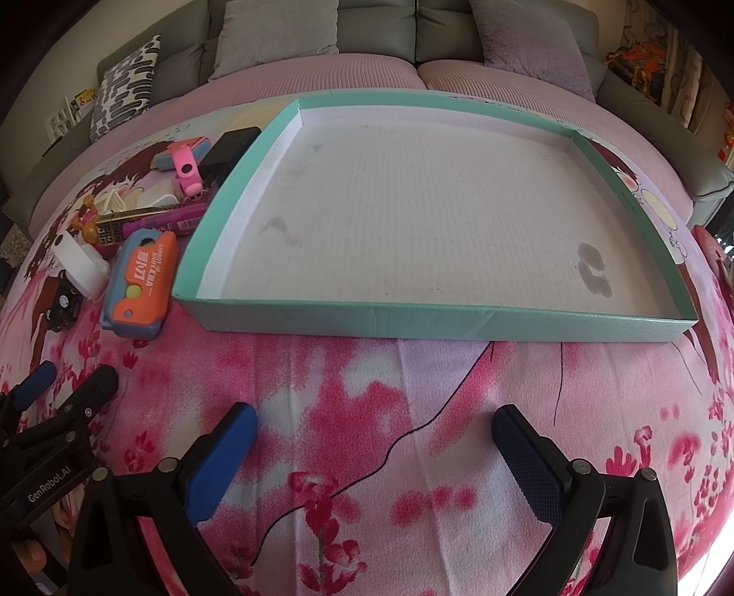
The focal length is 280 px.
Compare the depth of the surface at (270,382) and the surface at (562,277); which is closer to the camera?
Pretty sure it's the surface at (270,382).
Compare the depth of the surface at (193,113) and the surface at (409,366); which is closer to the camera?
Pretty sure it's the surface at (409,366).
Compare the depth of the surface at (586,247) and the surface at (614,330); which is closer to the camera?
Pretty sure it's the surface at (614,330).
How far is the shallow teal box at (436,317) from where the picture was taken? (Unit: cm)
Roughly 9.9 centimeters.
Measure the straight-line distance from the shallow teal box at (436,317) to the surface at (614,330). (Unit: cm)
9.3 centimeters or so.
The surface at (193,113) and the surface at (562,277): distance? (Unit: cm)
About 62.6 centimeters apart.
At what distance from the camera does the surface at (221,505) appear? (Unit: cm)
It's roughly 8.5 centimeters from the lens.
